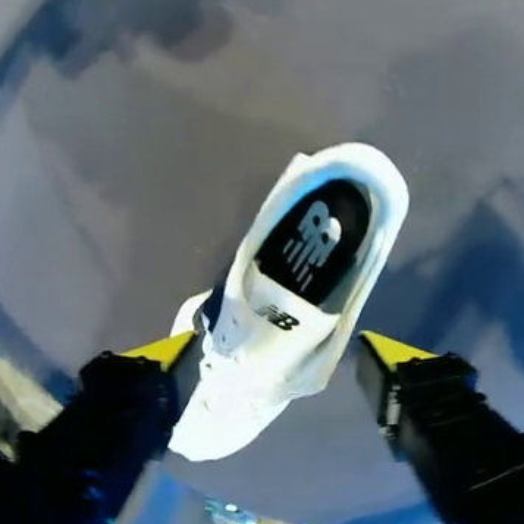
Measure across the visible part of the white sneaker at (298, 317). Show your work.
Actual span ≈ 7.3 cm
Endpoints: (232, 267), (342, 350)
Apparent span = √((342 - 232)² + (350 - 267)²) = 138 px
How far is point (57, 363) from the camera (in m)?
0.260
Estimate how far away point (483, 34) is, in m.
0.239
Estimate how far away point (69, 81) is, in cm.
24.9
